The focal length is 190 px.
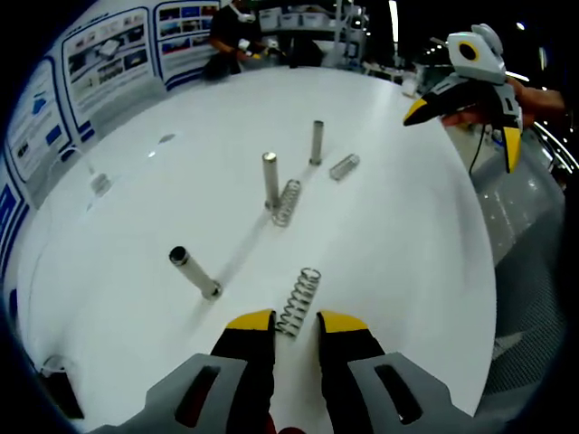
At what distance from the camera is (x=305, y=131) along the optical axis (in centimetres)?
30.1

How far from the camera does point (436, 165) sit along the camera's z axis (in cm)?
26.4

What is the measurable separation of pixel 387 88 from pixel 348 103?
0.668m

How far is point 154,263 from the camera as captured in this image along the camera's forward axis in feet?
0.473

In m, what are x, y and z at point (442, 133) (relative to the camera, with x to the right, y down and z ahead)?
(0.448, -0.263, 0.396)

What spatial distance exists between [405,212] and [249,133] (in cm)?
26.7

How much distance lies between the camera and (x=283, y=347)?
11.0cm

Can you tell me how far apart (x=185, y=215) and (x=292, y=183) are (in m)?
0.121

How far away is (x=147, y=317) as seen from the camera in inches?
4.38

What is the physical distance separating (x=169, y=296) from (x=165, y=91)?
3.436ft

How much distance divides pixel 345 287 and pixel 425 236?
11.1 centimetres

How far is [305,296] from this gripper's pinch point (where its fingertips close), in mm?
16

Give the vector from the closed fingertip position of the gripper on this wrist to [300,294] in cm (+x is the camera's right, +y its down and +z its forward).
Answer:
(0.2, -0.7, 1.5)

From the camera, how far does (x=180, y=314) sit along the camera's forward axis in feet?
0.389

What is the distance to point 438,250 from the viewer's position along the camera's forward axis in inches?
6.18

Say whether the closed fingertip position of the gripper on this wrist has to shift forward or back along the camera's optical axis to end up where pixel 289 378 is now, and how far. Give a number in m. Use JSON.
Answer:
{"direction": "back", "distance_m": 0.020}

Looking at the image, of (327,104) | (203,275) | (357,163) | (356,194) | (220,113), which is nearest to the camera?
(203,275)

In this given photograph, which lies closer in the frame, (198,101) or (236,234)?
(236,234)

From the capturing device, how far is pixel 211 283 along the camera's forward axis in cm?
12.2

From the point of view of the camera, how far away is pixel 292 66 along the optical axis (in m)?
1.096

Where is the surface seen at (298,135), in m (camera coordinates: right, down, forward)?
(0.009, -0.141, 0.291)

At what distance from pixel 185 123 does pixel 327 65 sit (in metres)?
2.168

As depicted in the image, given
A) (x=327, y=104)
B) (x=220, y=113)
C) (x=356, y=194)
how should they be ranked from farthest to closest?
(x=327, y=104) > (x=220, y=113) > (x=356, y=194)

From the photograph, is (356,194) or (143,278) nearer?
(143,278)

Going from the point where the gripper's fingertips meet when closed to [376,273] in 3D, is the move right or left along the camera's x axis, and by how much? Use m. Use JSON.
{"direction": "right", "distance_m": 0.066}

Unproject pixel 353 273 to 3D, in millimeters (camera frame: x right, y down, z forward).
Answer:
(49, 42, 146)
